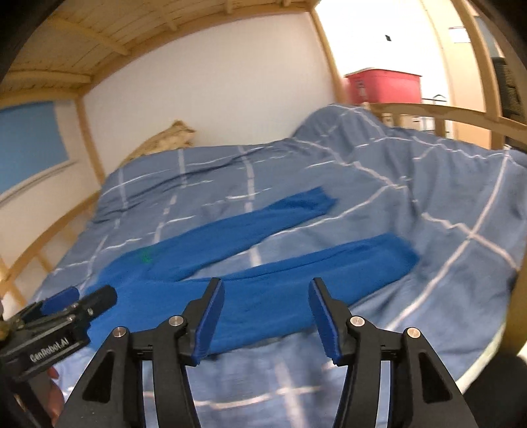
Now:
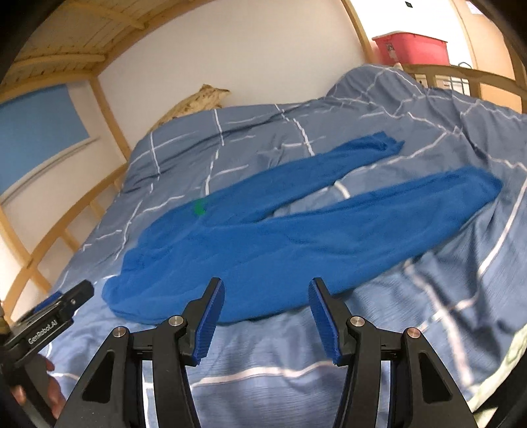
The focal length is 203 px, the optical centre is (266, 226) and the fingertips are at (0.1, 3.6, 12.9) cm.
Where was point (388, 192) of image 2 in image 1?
[291, 264]
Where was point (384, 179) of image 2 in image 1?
[298, 246]
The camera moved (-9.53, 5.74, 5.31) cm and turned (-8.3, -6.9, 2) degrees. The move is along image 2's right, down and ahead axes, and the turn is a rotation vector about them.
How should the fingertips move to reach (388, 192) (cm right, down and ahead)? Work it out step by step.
Same point in image 1: (291, 264)
Lens distortion: too large to triangulate
Depth by eye ≈ 23.3 cm
Right of the camera ≈ 16.3 cm
Down from the camera ≈ -4.6 cm
Offset = (right, down, depth) - fingertips = (16.3, -4.6, 23.3) - (0.1, 3.6, 12.9) = (16.2, -8.2, 10.4) cm
Between the fingers? no
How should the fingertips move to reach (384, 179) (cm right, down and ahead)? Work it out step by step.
Same point in image 1: (298, 246)
Lens distortion: too large to triangulate
Depth by eye ≈ 28.0 cm
Right of the camera ≈ 18.9 cm
Down from the camera ≈ -7.6 cm
Offset = (right, down, depth) - fingertips = (18.9, -7.6, 28.0) - (0.1, 3.6, 12.9) = (18.8, -11.2, 15.1) cm
Between the fingers? no
